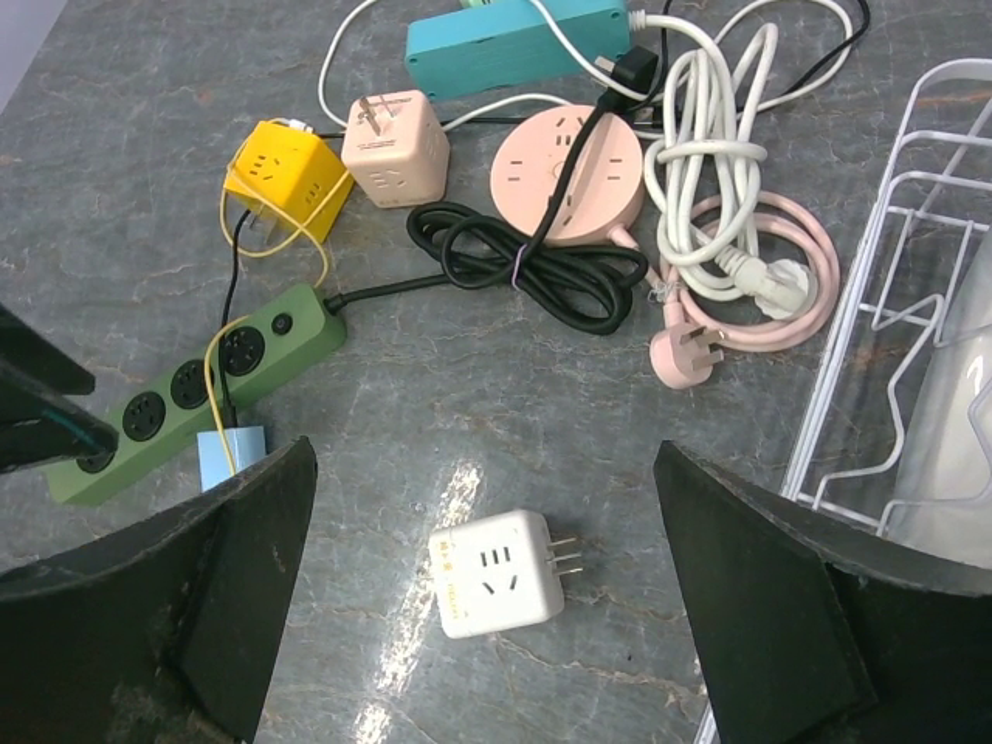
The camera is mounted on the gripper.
To keep a napkin apart from the green power strip at (x=295, y=324), which side of the photo, right or left, should it be placed on? Answer: right
With y pointing up, when moving the mouse from the green power strip at (x=295, y=324) to the plug at (x=394, y=151), is the vertical offset positive or negative? Answer: positive
Swiping the plug at (x=394, y=151) away from the gripper: left or right, from the camera's view? Answer: left
